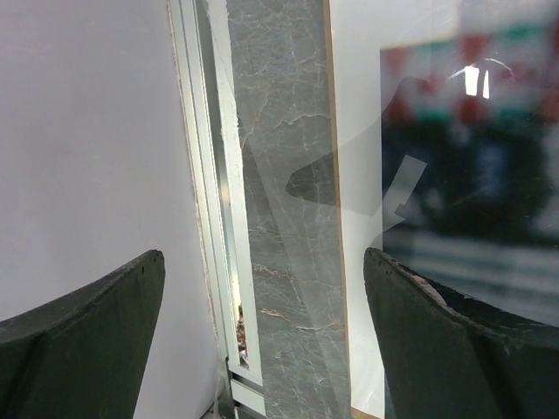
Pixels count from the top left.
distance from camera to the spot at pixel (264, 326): 21 cm
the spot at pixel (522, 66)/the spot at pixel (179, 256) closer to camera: The spot at pixel (522, 66)
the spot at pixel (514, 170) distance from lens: 12 cm
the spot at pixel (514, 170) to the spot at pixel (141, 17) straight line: 21 cm
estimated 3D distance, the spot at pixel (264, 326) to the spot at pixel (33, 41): 18 cm
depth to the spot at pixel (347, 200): 15 cm
